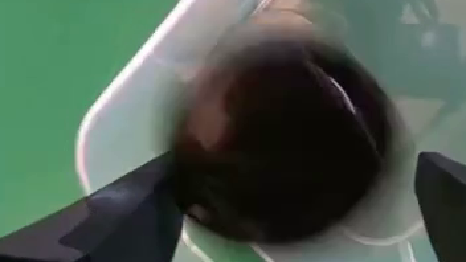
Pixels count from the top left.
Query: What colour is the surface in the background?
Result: Green
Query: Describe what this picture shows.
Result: A dark, rounded, glossy object is blurred in the middle of the view, with black gripper fingers on either side of it. Behind it is a pale, translucent-looking item with rounded corners. The background is green, with some dark shapes toward the upper right.
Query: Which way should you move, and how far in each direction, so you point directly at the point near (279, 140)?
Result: Roughly 0.7 centimetres left and 1.6 centimetres up.
